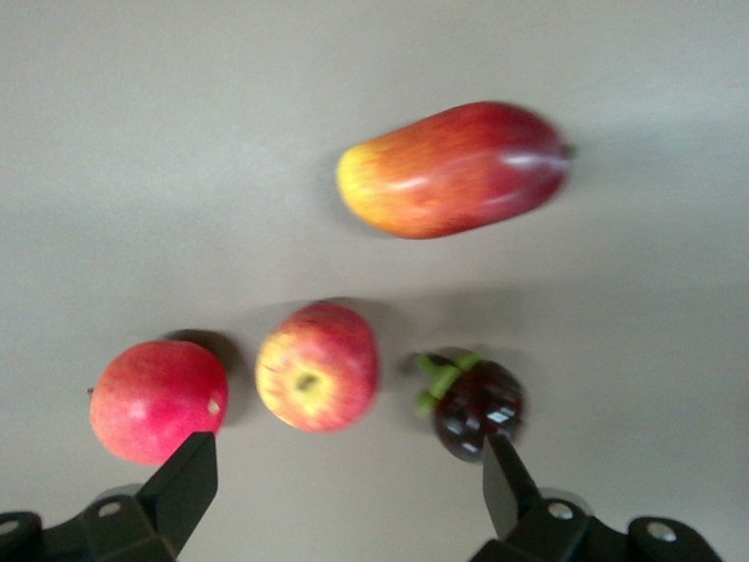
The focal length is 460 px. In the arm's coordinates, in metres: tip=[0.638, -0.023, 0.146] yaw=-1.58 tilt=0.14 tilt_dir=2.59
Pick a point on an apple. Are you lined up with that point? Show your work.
Apple: pixel (317, 368)
Spot straight below the gripper: (371, 363)
Gap right in the image ≈ -0.028 m
Gap up in the image ≈ 0.002 m
Image right, in the arm's axes = (cos(yaw), sin(yaw)) = (cos(-1.58), sin(-1.58)) = (-0.009, -1.000)
Image up, in the arm's axes = (-sin(yaw), cos(yaw)) = (1.000, -0.009)
Move = gap right · image right + gap up · image up = -0.028 · (-0.009, -1.000) + 0.002 · (1.000, -0.009) = (0.002, 0.028) m
Target = tip + move = (0.638, -0.023) + (0.002, 0.028) = (0.640, 0.005) m
Distance to move = √(0.002² + 0.028²) = 0.028 m
Lined up (within 0.02 m)? 0.028 ≥ 0.02, so no
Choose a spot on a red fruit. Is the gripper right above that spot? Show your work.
Red fruit: pixel (159, 399)
Spot straight below the gripper: (371, 363)
Gap right in the image ≈ -0.120 m
Gap up in the image ≈ -0.019 m
Image right, in the arm's axes = (cos(yaw), sin(yaw)) = (cos(-1.58), sin(-1.58)) = (-0.009, -1.000)
Image up, in the arm's axes = (-sin(yaw), cos(yaw)) = (1.000, -0.009)
Move = gap right · image right + gap up · image up = -0.120 · (-0.009, -1.000) + (-0.019) · (1.000, -0.009) = (-0.018, 0.120) m
Target = tip + move = (0.638, -0.023) + (-0.018, 0.120) = (0.620, 0.097) m
Distance to move = √((-0.018)² + 0.120²) = 0.121 m
Lined up (within 0.02 m)? 0.121 ≥ 0.02, so no
